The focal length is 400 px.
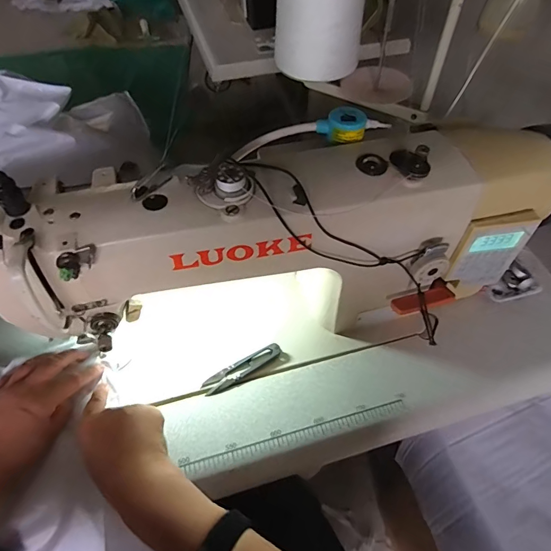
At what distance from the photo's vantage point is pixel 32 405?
0.416 metres

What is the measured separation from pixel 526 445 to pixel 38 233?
729 millimetres

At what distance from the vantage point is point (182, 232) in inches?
13.44

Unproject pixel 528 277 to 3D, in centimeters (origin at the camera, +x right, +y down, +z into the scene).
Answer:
(36.8, 0.3, 57.4)

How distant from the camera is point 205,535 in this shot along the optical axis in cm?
31.8

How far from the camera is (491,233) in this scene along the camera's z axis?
1.373ft

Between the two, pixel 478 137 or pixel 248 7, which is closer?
pixel 478 137

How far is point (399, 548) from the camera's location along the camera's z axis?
0.992 meters

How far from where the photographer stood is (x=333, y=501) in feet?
3.566

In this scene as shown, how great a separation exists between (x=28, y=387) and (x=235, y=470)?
234 mm

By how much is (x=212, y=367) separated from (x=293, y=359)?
0.334ft

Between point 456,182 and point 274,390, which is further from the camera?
point 274,390

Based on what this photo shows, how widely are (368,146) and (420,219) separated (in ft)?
0.293

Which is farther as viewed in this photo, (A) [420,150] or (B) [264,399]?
(B) [264,399]

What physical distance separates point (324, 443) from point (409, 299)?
0.628ft

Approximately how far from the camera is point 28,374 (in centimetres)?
43.8

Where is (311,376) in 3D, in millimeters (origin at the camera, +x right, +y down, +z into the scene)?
(45, 124, 489)

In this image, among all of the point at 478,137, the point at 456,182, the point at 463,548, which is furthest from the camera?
the point at 463,548

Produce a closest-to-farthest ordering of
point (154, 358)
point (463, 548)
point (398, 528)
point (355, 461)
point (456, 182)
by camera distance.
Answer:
1. point (456, 182)
2. point (154, 358)
3. point (463, 548)
4. point (398, 528)
5. point (355, 461)

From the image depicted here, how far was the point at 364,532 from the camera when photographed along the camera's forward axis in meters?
1.046

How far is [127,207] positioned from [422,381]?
1.276 ft

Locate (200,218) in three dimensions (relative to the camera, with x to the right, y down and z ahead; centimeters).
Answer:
(-6.4, -4.8, 34.8)

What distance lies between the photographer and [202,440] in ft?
1.442
